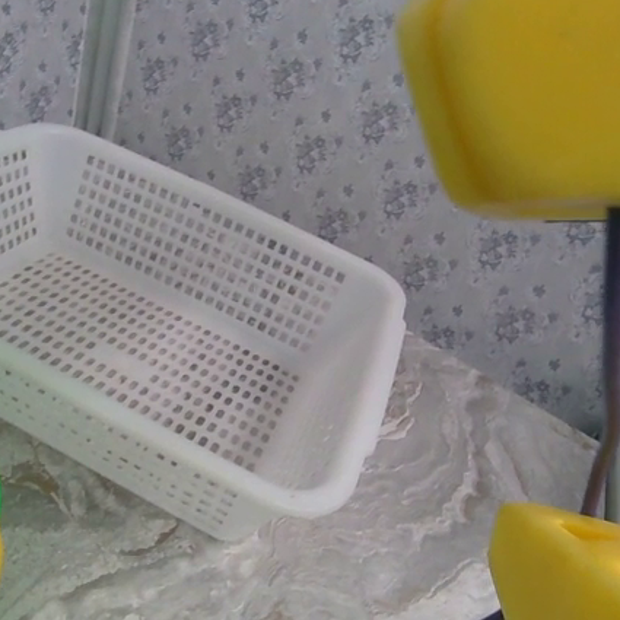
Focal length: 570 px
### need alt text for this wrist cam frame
An empty white perforated plastic basket on a marble-patterned surface, with yellow gripper parts at the right edge.

### If the gripper were to line up with the white basket at pixel column 202, row 336, would it shift left or right? Answer in a sentence.
To line up with the white basket at pixel column 202, row 336, the gripper must shift left.

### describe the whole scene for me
A white plastic basket with a grid of holes sits on a grey and beige marble-patterned surface. Behind it is pale grey covering with a floral print. Yellow gripper parts come in from the right, and a bit of yellow and green shows at the left edge.

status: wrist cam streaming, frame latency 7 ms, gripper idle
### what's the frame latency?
7 ms

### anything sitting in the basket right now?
No, the basket looks empty.

